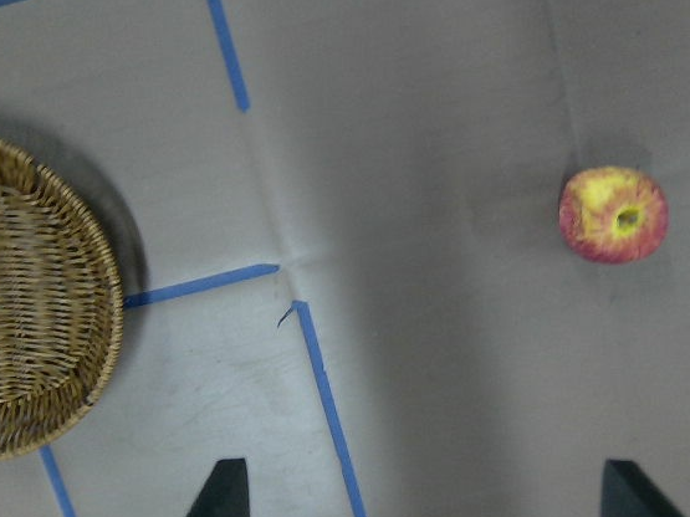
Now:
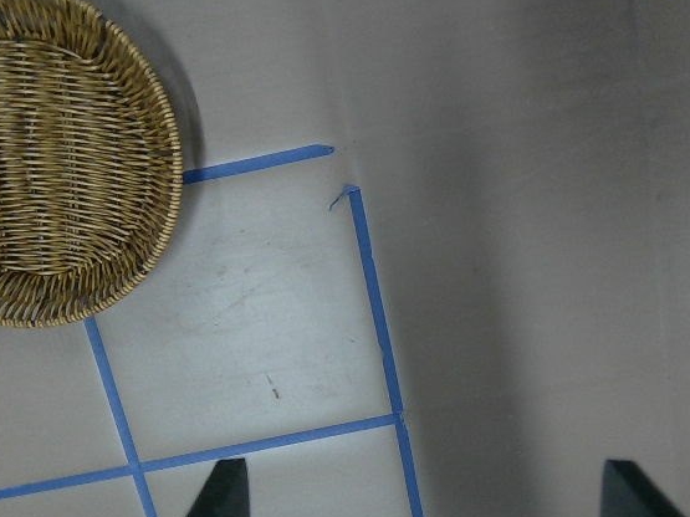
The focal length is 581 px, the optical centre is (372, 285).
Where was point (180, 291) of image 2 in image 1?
[133, 412]
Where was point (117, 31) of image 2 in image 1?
[49, 174]
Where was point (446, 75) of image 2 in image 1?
[387, 190]
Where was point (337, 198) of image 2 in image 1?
[285, 314]
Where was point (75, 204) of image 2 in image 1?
[21, 333]
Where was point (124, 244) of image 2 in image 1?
[73, 370]
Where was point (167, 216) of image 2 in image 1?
[110, 347]
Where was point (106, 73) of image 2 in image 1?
[45, 207]
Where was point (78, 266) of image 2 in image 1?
[28, 393]
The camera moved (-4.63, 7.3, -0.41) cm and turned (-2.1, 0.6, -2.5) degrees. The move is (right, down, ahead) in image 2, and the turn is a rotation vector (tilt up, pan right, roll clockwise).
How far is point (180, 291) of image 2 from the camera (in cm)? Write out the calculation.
Same point in image 1: (133, 412)
Lens distortion: small
Corrected for the turn = (133, 412) rotated by (2.1, -0.6, 2.5) degrees = (123, 380)
Shift in y = 380 - 291 = 89 px
Pixels from centre = 380 - 285 = 95 px
Depth = (focal length * move down - pixels from centre * move ahead) / shift = (581 * 7.3 - 95 * (-0.41)) / 89 = (4241.3 - (-38.95)) / 89 = 4280.25 / 89 = 48.1 cm
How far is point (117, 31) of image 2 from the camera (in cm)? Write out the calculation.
Same point in image 1: (49, 174)
Lens distortion: small
Corrected for the turn = (49, 174) rotated by (2.1, -0.6, 2.5) degrees = (44, 137)
Shift in y = 137 - 31 = 106 px
Pixels from centre = 137 - 285 = -148 px
Depth = (focal length * move down - pixels from centre * move ahead) / shift = (581 * 7.3 - (-148) * (-0.41)) / 106 = (4241.3 - 60.68) / 106 = 4180.62 / 106 = 39.4 cm
